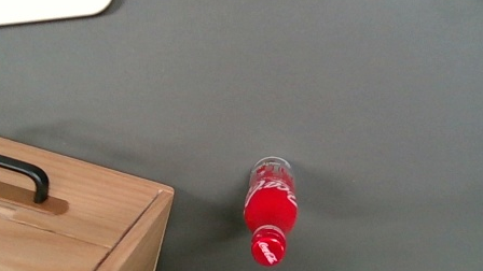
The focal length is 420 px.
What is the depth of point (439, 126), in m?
0.487
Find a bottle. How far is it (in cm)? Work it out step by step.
Position in the image: (271, 211)
Endpoints: (244, 211), (297, 211)
Span in the image = 297 - 244 = 53 px
Physical span ≈ 5.0 cm
Depth = focal length * physical span / span in the image = 420 * 5.0 / 53 = 39.6 cm
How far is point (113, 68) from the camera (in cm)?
46.9
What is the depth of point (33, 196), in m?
0.376
